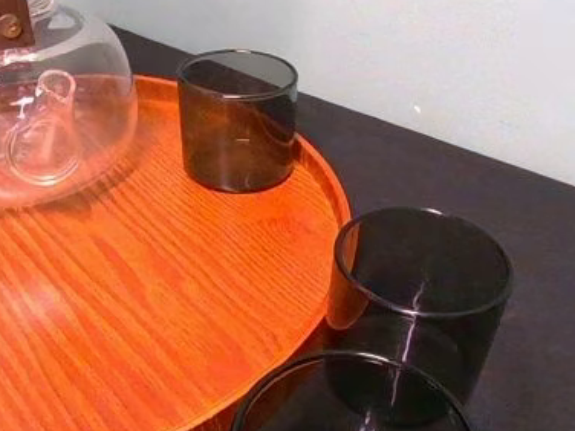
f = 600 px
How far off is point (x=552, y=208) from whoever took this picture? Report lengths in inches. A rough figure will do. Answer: 14 in
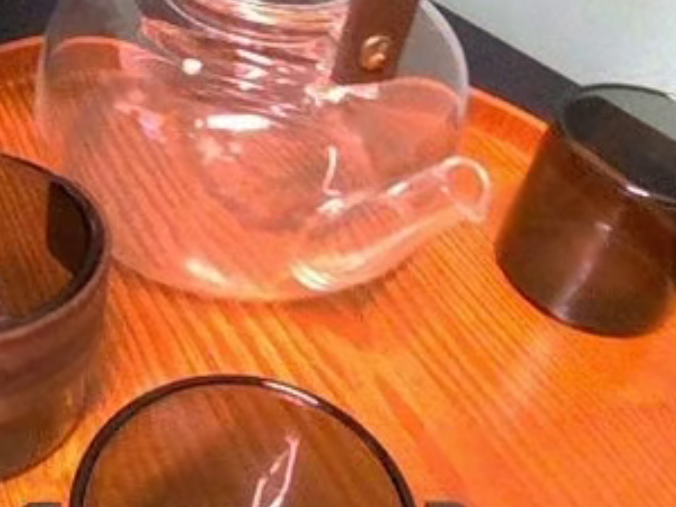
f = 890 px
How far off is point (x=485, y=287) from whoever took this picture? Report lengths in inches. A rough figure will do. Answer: 13 in
